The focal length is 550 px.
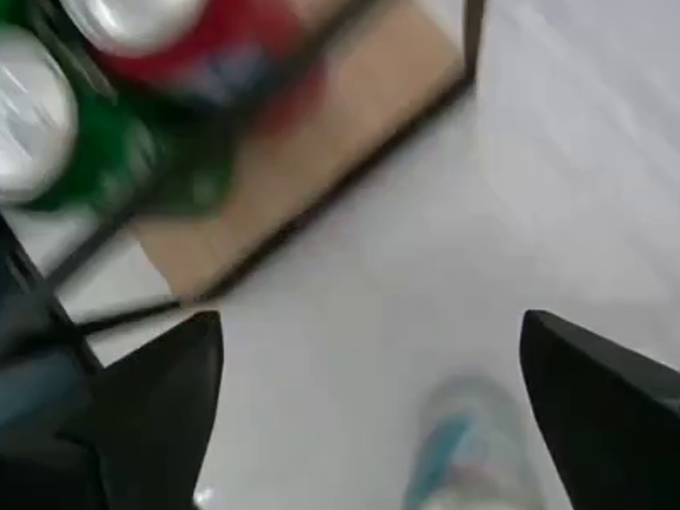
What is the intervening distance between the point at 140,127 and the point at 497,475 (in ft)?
0.577

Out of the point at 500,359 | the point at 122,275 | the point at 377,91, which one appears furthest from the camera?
the point at 122,275

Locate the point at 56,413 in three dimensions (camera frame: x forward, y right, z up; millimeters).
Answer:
(63, -33, -19)

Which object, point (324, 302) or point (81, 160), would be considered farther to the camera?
point (324, 302)

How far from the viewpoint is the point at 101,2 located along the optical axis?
17.1 cm

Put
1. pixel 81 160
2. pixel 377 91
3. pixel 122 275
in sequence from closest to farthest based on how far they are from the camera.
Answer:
pixel 81 160 < pixel 377 91 < pixel 122 275

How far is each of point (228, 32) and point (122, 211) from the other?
0.244ft

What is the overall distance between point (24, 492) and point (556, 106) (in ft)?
1.012

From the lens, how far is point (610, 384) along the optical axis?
0.085m

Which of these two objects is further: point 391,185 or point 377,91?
point 391,185

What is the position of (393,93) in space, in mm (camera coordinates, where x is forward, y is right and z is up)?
(270, 26, 80)

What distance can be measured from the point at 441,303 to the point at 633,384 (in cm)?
23.7

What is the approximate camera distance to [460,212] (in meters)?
0.312

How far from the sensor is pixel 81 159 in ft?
0.595

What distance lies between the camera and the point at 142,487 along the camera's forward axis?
0.219 feet

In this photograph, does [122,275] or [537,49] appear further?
[122,275]

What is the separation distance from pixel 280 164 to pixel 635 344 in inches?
8.34

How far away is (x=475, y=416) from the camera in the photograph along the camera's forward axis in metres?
0.314

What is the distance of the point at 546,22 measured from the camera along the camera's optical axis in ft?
0.974

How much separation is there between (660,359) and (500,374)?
0.082 metres

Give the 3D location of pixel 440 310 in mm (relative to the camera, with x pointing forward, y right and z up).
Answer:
(317, 58, -32)

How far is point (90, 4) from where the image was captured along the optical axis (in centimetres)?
17.1

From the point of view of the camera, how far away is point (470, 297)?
1.024 ft
